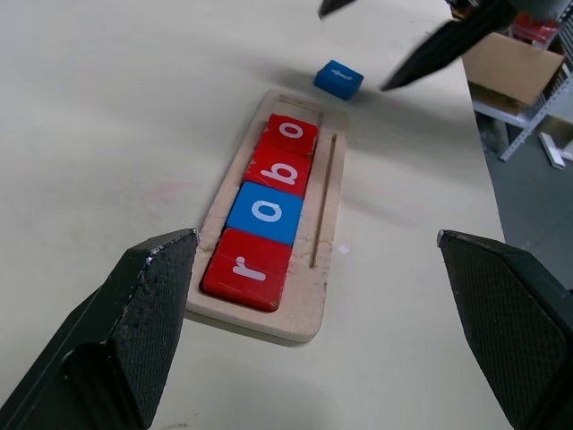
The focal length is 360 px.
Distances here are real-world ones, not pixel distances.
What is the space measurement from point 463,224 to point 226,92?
17.9cm

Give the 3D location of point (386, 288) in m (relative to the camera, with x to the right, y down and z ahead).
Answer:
(0.048, 0.034, 0.171)

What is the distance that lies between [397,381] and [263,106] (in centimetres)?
18.4

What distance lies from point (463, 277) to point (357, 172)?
0.462 feet

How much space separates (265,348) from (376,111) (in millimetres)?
209

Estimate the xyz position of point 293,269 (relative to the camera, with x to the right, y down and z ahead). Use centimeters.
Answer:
(0.3, 2.3, 15.9)

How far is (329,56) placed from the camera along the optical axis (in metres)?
0.32

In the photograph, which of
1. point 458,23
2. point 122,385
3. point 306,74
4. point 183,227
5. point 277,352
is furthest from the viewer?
point 306,74

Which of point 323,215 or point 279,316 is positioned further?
point 323,215

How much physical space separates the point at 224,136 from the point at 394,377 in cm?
16.0

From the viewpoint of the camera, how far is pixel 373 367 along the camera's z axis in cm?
14.4

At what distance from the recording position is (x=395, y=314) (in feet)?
0.53

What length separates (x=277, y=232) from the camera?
0.540 ft

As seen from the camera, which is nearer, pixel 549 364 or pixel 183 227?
pixel 549 364

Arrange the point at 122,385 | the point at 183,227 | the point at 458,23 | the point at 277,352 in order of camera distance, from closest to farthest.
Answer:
the point at 122,385
the point at 277,352
the point at 183,227
the point at 458,23

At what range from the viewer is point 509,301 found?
7.1 centimetres

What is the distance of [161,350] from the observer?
7.6 cm

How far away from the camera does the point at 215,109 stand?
23.2 centimetres

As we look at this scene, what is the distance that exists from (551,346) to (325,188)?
148 mm

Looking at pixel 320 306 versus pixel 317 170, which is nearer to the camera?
pixel 320 306

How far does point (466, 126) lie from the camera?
0.976 ft

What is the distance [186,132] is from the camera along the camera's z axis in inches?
8.33

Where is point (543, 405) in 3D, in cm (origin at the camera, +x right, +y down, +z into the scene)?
(4.6, 3.4, 6.3)
